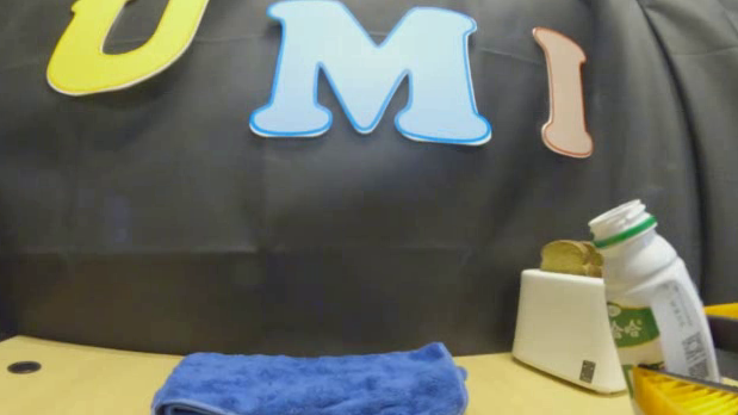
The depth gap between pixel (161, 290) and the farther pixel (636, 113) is 0.175 meters.
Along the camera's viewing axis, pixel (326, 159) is 0.586 meters out.
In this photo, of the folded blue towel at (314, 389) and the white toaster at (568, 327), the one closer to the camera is the folded blue towel.
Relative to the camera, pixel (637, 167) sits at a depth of 0.680 meters.
